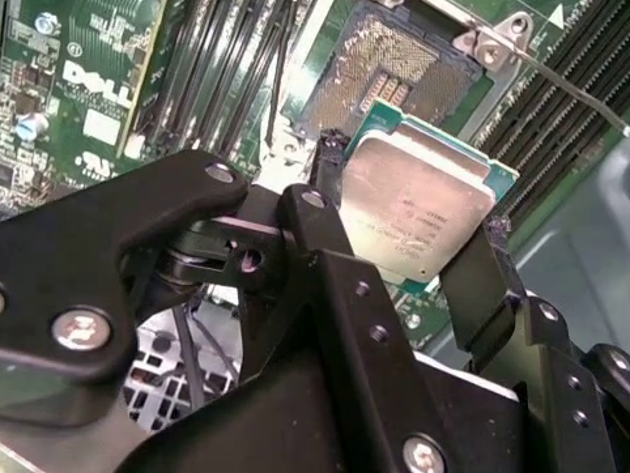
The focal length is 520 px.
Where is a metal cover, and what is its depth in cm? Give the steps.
Position in the image: (412, 205)
Edges: (349, 160), (462, 246)
Span in pixels = √((462 - 349)² + (246 - 160)²) = 142 px
Actual span ≈ 4.3 cm
Depth = focal length × actual span / span in pixels = 520 × 4.3 / 142 = 15.7 cm
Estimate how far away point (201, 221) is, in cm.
10.0
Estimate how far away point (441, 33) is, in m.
0.183
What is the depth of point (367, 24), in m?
0.180
